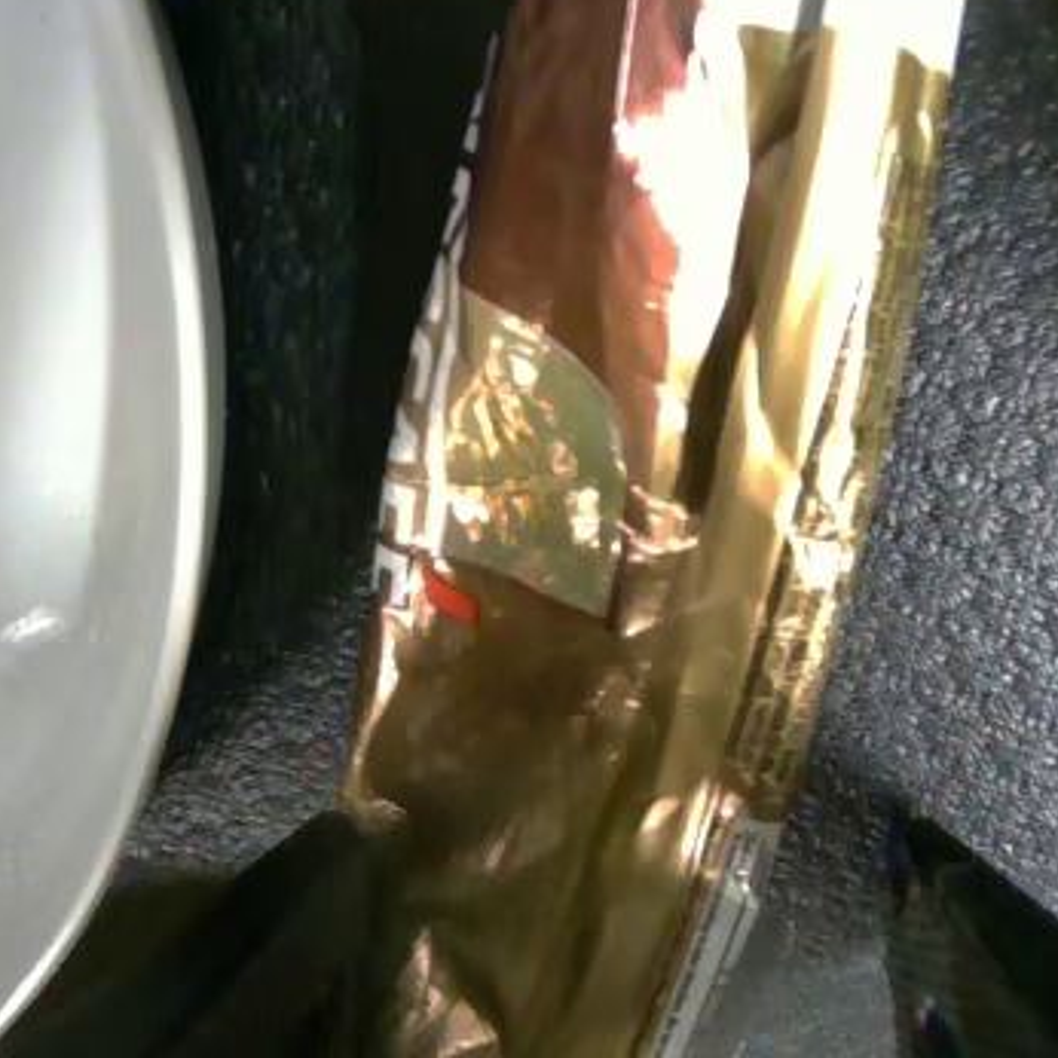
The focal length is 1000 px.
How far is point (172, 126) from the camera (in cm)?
8.4
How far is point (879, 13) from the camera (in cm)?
6.7
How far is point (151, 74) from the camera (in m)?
0.083
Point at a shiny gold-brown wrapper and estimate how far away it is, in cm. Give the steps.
Pixel: (658, 356)
Edge pixels: (388, 467), (848, 582)
Size in the image = sqrt((848 - 388)^2 + (582 - 467)^2) = 474 px
Real size: about 3.6 cm
Distance from the camera = focal length * real size / size in the image = 1000 * 3.6 / 474 = 7.6 cm
